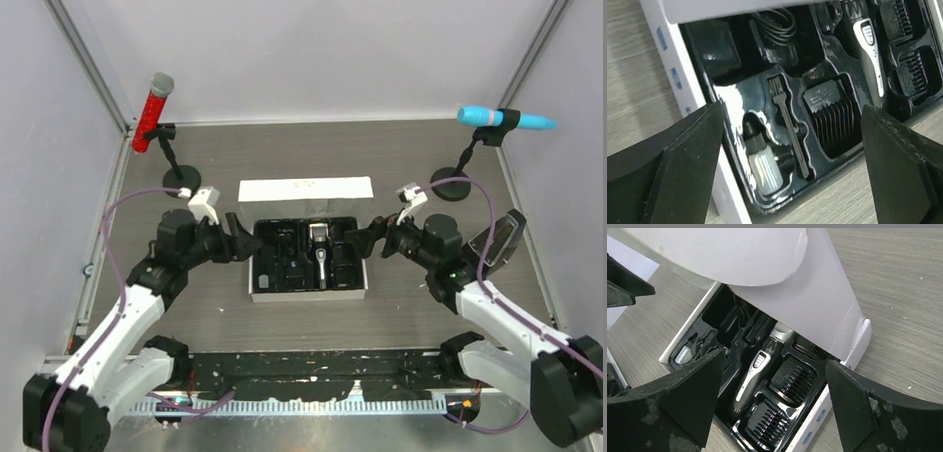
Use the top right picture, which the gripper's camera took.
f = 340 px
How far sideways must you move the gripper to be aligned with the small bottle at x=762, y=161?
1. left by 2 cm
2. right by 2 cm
1
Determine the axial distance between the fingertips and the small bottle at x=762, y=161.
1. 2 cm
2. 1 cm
1
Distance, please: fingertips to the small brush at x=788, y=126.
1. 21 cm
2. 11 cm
2
